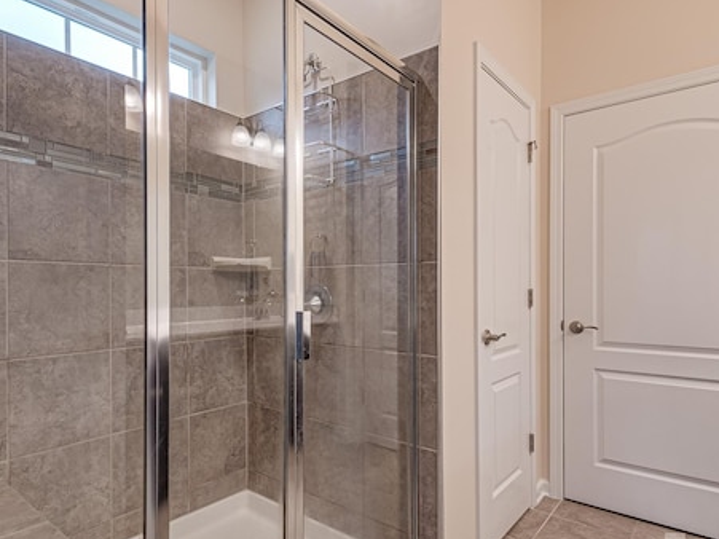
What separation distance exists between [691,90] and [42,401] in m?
3.18

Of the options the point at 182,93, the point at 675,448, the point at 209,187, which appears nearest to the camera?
the point at 182,93

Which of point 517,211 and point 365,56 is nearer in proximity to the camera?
point 365,56

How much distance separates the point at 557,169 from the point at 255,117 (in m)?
1.82

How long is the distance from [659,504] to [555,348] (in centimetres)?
88

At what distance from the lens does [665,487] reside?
237 centimetres

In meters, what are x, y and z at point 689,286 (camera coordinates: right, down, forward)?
(1.58, 0.09, 2.35)

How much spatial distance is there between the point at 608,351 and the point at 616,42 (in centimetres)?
165

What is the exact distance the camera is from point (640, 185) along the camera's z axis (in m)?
2.48

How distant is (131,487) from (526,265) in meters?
2.15

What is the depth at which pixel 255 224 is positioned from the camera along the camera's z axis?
5.41ft

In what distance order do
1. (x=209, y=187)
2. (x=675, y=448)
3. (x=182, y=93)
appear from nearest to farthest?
(x=182, y=93)
(x=209, y=187)
(x=675, y=448)

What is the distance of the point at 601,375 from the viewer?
2.55m

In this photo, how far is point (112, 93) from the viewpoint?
1626 mm

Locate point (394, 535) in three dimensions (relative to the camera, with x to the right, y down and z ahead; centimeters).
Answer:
(13, 105, 176)

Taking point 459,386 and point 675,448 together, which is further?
point 675,448

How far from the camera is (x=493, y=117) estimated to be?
2198 millimetres

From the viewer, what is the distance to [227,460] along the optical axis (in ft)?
6.04

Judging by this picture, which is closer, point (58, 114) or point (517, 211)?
point (58, 114)

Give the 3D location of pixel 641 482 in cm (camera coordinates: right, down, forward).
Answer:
(143, 110, 242)

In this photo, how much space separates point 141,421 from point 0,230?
89 centimetres

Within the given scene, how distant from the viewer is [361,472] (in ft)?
5.72

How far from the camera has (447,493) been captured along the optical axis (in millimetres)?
1741
